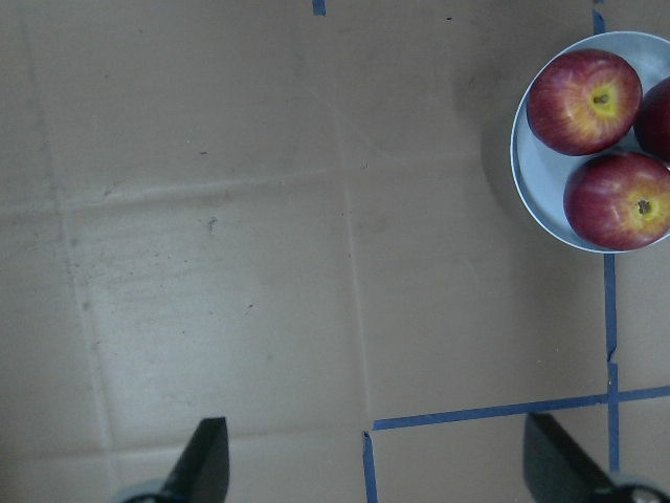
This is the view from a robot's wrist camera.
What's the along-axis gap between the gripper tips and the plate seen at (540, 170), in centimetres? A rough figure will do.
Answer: Approx. 27 centimetres
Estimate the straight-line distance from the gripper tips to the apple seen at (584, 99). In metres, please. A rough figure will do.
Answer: Approx. 0.30 metres
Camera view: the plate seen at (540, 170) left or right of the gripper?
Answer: Right
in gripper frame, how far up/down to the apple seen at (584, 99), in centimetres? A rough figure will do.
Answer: 15 centimetres up
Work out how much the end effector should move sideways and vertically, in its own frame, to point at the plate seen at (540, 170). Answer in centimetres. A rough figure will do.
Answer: 16 centimetres right, 10 centimetres up
